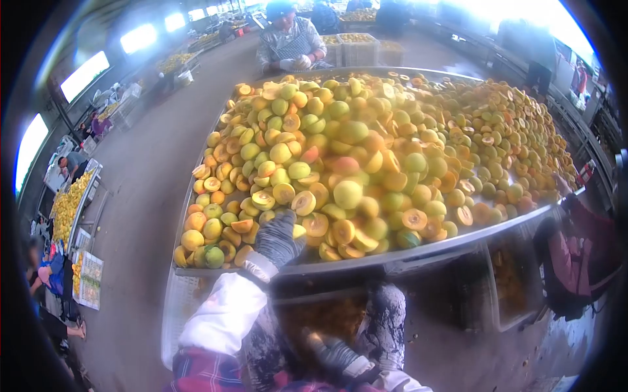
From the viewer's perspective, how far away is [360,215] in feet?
1.66

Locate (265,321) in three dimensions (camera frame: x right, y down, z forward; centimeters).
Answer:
(-14.4, 29.4, 42.2)

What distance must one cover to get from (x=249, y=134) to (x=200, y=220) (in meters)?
0.31

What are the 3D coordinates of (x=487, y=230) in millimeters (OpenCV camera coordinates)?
(481, 83, 440)

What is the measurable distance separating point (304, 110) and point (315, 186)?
0.28 meters

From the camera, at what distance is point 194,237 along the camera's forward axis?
1.501ft

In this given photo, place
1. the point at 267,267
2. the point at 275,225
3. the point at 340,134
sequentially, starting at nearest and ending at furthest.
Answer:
the point at 267,267 < the point at 275,225 < the point at 340,134

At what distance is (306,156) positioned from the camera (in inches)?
21.94

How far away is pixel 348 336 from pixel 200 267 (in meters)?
0.53

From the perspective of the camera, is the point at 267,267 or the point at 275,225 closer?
the point at 267,267

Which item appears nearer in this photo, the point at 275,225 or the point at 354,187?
the point at 275,225

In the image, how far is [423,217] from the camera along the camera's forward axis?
437 millimetres

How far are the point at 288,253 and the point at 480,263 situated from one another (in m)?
0.78

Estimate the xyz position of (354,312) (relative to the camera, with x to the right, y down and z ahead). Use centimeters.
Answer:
(10.7, 37.6, 60.6)

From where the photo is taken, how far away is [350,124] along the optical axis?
56.3cm

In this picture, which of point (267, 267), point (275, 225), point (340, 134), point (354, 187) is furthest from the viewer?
point (340, 134)

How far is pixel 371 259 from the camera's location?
0.44m

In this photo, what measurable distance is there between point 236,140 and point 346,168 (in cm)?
41.4

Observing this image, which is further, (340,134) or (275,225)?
(340,134)

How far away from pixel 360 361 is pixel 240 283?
29.6cm

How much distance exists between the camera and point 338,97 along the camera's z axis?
612mm

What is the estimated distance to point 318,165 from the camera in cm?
57.0

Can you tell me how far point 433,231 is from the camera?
45.2cm
